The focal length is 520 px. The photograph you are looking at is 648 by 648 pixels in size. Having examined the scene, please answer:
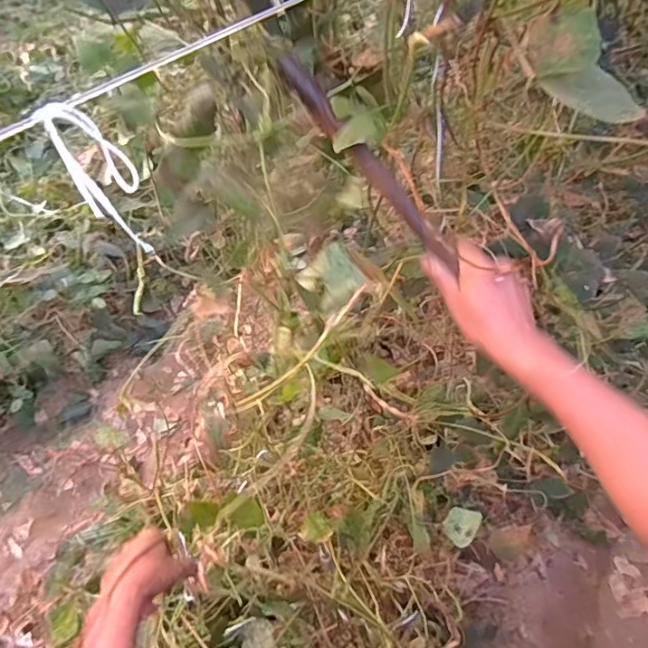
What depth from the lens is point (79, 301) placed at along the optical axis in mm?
1995

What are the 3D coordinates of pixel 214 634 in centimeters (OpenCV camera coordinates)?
(-25.6, 72.8, 122.1)

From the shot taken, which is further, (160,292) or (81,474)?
(160,292)

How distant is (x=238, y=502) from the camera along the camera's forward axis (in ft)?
2.743

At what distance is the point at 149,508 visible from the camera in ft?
2.925

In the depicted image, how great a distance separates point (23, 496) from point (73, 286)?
759 millimetres

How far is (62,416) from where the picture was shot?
1949mm

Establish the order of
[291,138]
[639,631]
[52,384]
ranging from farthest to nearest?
1. [52,384]
2. [639,631]
3. [291,138]

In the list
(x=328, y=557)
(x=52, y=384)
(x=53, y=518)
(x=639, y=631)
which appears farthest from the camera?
(x=52, y=384)

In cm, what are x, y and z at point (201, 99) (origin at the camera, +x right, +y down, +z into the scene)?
(-13.5, -24.8, 57.5)

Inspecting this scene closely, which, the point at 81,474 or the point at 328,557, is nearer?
the point at 328,557

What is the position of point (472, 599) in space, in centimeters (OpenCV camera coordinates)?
(39.7, 73.4, 138.9)

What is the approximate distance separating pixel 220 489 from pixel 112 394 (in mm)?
1232

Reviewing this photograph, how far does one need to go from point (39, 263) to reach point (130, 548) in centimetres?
174.9

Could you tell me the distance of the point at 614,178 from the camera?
1999mm

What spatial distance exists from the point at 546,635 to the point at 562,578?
160 millimetres

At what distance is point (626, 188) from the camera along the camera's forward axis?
201.3 cm

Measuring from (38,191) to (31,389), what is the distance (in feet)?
3.678

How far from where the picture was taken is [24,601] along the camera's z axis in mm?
1540

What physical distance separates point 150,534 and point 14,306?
1.645 metres

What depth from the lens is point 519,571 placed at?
4.874 ft

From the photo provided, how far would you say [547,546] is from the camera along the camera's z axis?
4.968 ft

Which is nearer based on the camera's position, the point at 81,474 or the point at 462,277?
the point at 462,277
